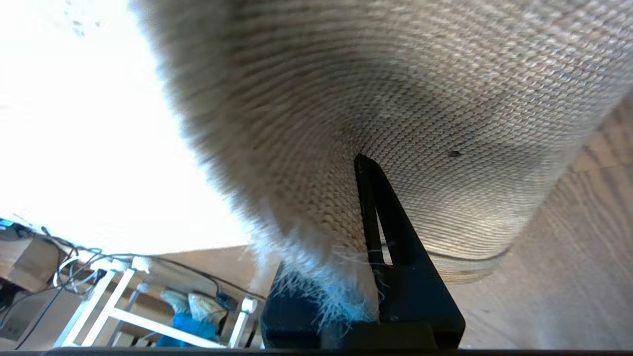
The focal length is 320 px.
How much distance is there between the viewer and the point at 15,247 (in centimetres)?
104.3

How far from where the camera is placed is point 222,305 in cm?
122.0

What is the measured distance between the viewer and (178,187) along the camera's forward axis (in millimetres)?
421
